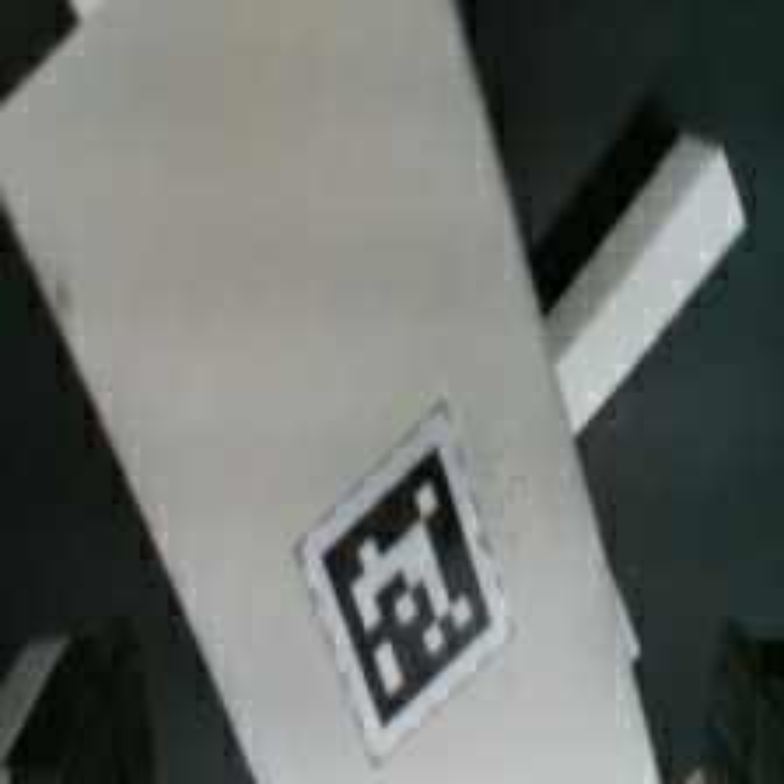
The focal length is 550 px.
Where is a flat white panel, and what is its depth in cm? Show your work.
Position in the image: (246, 316)
Endpoints: (119, 464), (544, 345)
Size in pixels = √((544 - 119)² + (464 - 345)²) = 441 px
Physical size ≈ 6.3 cm
Depth = focal length × physical size / size in pixels = 550 × 6.3 / 441 = 7.9 cm
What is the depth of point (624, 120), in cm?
24.3
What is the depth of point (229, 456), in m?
0.082
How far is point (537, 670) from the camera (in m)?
0.092
